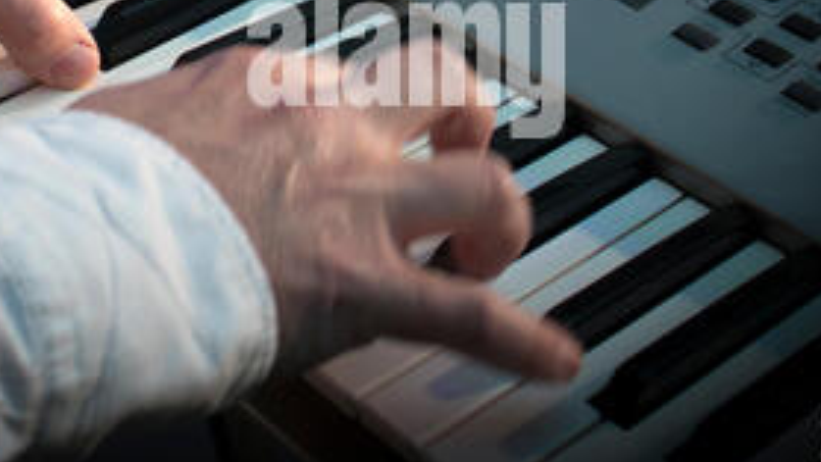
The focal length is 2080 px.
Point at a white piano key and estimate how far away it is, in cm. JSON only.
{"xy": [669, 425], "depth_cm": 62.0}
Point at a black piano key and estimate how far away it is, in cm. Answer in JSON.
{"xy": [707, 339], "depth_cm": 63.9}
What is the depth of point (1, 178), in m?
0.59
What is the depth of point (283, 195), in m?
0.61
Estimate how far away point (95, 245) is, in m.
0.58
